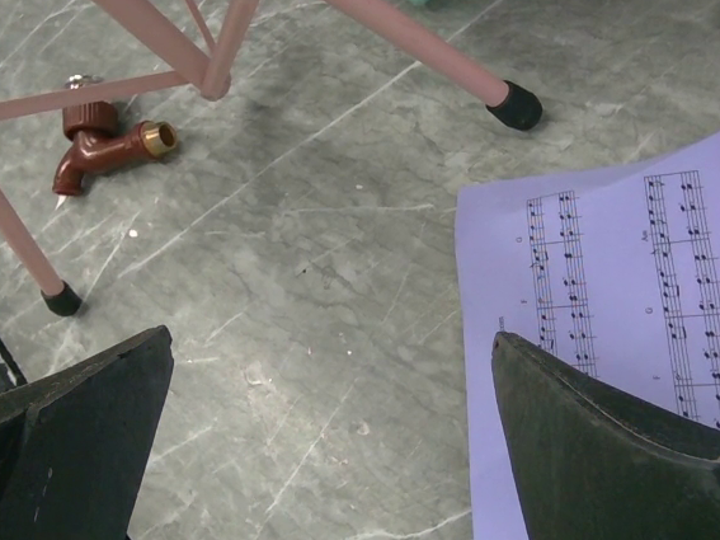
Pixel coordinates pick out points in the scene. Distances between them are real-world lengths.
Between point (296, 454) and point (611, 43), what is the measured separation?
0.273 metres

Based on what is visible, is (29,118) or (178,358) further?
(29,118)

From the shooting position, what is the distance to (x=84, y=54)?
45.7 cm

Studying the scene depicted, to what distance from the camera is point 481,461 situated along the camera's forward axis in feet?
0.843

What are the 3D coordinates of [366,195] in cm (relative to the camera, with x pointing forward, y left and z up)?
(32.1, -0.3, 4.3)

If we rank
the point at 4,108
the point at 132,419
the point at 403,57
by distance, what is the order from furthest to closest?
the point at 403,57 → the point at 4,108 → the point at 132,419

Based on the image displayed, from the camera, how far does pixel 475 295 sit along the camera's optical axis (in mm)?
273

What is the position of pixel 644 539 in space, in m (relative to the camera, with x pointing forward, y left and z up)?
(0.073, -0.038, -0.036)

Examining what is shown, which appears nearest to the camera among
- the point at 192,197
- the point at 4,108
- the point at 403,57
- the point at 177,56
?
the point at 4,108

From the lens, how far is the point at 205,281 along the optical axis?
350 mm

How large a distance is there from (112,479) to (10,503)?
34 mm

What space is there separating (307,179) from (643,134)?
18.4 centimetres

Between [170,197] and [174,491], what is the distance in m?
0.191

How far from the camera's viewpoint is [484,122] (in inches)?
11.95

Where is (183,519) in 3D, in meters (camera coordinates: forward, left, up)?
(0.315, 0.103, -0.144)

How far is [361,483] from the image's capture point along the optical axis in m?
0.280

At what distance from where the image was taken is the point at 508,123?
11.32 inches

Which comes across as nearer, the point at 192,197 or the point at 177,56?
the point at 177,56

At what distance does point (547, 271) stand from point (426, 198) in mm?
80

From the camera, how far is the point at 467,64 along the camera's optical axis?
0.258 m

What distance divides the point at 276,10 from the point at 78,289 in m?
0.243

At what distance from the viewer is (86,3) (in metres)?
0.474
